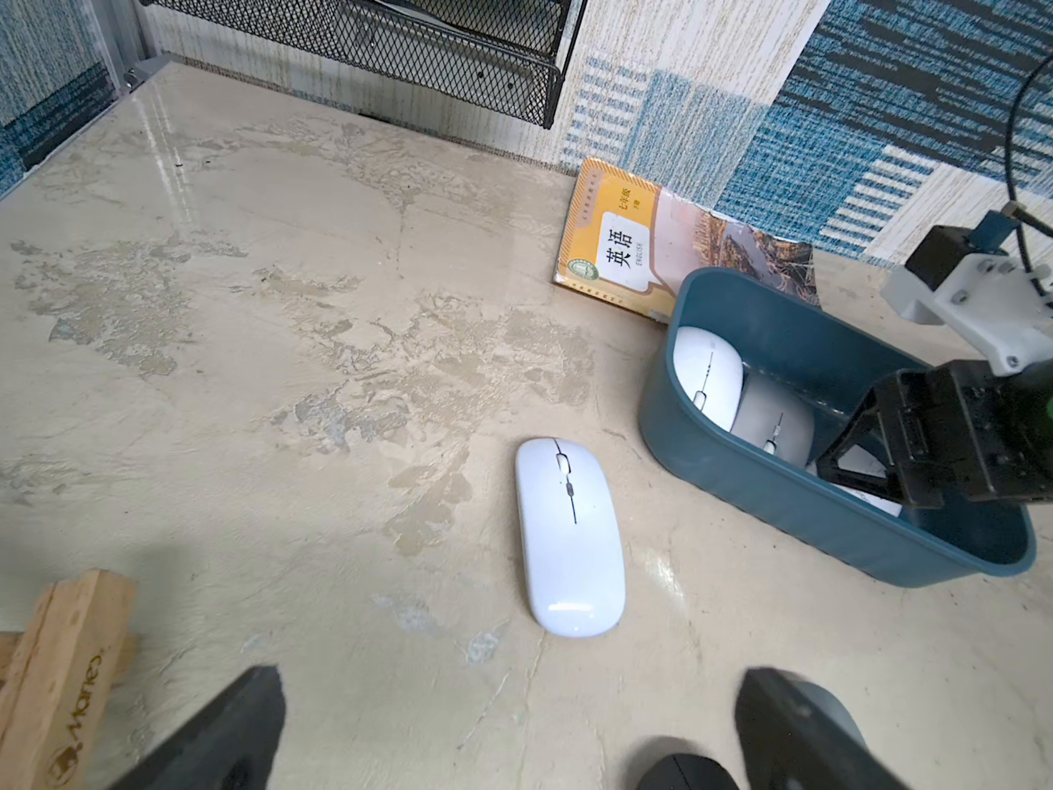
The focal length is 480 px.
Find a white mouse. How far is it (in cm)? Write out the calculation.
Location: (573, 550)
Opposite edges: (562, 440), (581, 637)
Span in the image = √((581 - 562)² + (637 - 440)²) = 198 px
Physical span ≈ 10.5 cm
Distance = focal length · physical span / span in the image = 480 · 10.5 / 198 = 25.5 cm
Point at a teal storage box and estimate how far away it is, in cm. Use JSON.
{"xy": [922, 547], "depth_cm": 26.7}
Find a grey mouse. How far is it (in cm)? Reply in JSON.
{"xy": [774, 422], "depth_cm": 35.3}
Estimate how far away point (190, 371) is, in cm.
28.4
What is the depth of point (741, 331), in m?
0.382
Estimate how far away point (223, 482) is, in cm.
25.4
